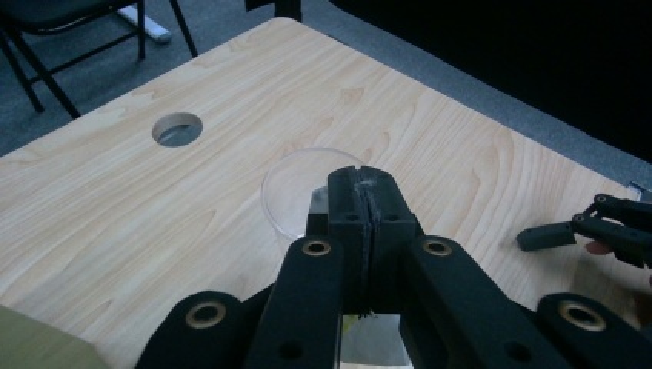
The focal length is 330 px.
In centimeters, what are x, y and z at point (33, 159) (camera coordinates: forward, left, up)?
(30.8, 27.3, 2.4)

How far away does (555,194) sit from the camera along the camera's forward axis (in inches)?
13.10

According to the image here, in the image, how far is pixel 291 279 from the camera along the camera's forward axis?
0.064 metres

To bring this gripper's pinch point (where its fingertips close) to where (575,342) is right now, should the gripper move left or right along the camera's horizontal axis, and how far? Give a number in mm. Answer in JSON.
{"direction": "right", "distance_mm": 29}

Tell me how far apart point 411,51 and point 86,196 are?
4.868ft

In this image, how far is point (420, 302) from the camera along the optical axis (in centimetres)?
7.1

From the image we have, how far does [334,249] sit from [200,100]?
34.9cm

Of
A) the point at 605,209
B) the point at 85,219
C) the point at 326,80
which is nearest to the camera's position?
the point at 605,209

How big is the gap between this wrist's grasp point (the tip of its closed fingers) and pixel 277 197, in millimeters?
107

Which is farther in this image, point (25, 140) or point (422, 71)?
point (422, 71)

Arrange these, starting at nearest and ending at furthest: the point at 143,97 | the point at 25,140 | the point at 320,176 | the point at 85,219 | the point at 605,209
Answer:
the point at 320,176, the point at 605,209, the point at 85,219, the point at 143,97, the point at 25,140

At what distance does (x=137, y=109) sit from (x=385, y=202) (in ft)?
1.161

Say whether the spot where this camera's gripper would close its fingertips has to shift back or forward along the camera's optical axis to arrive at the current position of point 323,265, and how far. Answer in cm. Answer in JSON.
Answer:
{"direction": "back", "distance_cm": 4.5}

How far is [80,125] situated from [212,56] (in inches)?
6.75

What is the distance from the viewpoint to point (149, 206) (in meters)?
0.288

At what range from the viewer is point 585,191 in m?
0.339

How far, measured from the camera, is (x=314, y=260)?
70mm

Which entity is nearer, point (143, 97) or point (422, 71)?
point (143, 97)

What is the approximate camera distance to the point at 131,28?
1525 mm

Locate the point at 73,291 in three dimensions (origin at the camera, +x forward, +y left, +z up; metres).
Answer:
(0.243, 0.186, -0.078)

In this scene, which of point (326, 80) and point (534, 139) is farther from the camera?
point (534, 139)

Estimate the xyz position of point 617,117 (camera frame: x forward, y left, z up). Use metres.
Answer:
(1.149, -1.011, 0.234)

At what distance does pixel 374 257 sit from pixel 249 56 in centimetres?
40.9

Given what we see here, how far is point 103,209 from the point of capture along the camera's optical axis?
28.3cm

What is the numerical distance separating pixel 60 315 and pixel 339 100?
1.049 feet

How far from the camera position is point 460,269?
0.219ft

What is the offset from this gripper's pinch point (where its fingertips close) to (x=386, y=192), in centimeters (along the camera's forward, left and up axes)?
(-1.6, -0.8, 0.5)
